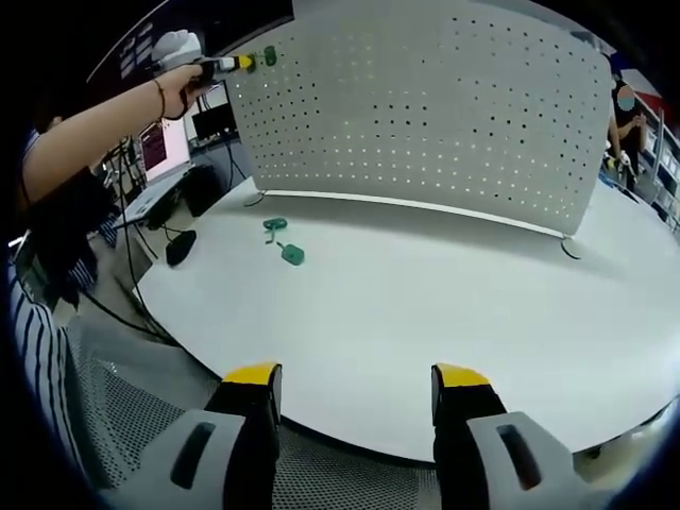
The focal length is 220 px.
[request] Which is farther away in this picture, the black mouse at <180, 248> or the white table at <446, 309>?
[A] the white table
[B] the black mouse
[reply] B
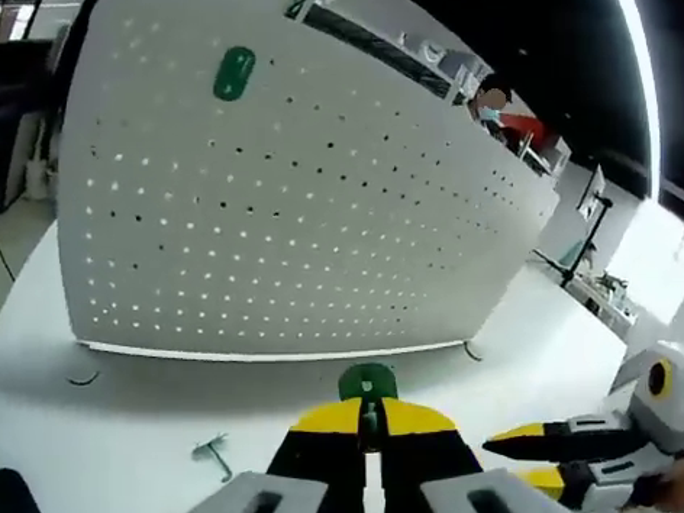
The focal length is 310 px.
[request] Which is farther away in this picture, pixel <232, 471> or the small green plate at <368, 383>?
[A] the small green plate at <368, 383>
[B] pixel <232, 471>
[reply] B
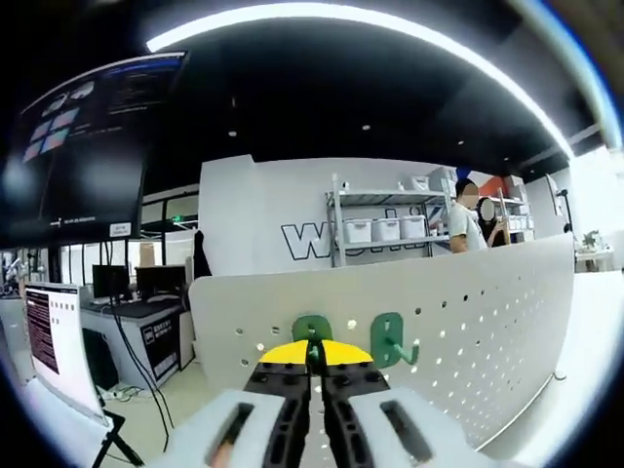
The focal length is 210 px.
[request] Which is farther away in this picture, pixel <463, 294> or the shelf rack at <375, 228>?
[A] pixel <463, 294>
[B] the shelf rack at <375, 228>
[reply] B
